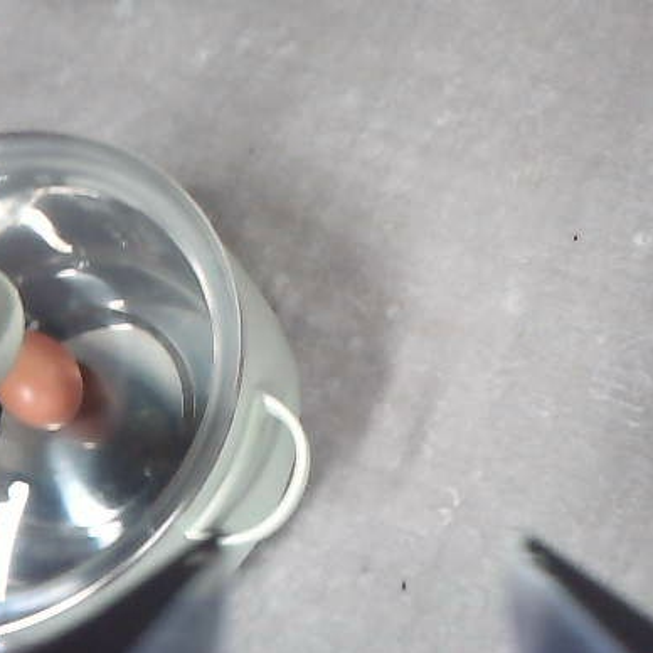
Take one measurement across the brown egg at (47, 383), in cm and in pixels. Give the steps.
Real span ≈ 4.4 cm
Edge pixels: (26, 425), (65, 348)
Span in pixels = sqrt((65 - 26)^2 + (425 - 348)^2) = 86 px
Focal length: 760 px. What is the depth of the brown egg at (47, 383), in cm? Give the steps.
Distance = focal length * real span / span in pixels = 760 * 4.4 / 86 = 38.9 cm
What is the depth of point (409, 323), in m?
0.468
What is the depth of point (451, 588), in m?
0.424
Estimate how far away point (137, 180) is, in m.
0.350
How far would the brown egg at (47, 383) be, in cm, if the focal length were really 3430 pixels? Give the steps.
Distance = focal length * real span / span in pixels = 3430 * 4.4 / 86 = 175.5 cm
